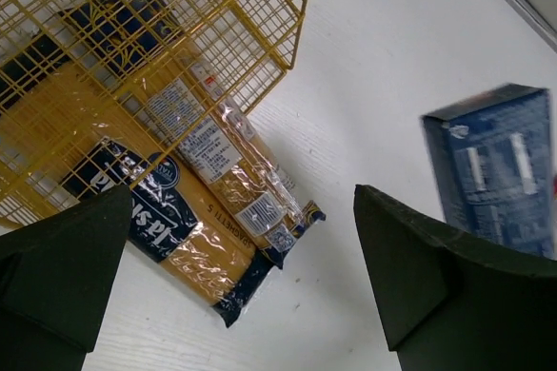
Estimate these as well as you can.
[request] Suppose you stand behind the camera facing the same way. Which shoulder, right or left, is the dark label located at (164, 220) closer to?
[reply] Left
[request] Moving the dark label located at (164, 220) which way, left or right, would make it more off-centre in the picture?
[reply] Left
